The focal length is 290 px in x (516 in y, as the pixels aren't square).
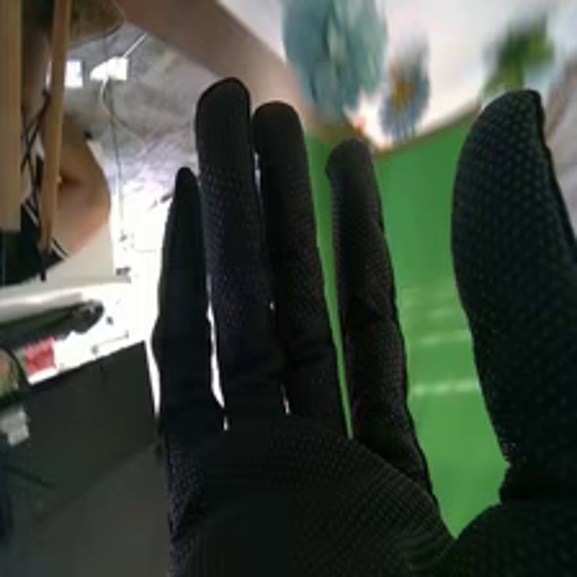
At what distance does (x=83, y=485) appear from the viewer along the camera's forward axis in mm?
650

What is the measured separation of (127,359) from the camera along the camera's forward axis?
2.436 feet

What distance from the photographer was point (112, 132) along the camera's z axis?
1.956 metres

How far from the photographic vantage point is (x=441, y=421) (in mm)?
1207

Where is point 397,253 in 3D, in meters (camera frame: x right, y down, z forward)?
(0.445, -0.077, 1.212)

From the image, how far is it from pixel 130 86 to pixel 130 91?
0.025 m

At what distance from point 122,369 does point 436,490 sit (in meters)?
1.210

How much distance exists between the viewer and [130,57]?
156.7 centimetres

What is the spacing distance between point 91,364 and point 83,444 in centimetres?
10.2

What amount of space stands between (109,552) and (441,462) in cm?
118.9

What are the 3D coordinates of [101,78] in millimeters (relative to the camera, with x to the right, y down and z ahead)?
(-1067, -659, 1623)

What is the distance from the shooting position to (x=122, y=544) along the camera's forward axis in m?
0.701

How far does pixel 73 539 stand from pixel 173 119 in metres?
1.711

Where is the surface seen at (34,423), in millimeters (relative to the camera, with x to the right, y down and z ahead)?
(-529, 159, 595)

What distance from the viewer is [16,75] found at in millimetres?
568

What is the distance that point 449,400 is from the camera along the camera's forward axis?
118.9cm

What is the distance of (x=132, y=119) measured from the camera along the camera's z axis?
1914mm

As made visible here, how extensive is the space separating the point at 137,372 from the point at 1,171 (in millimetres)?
359
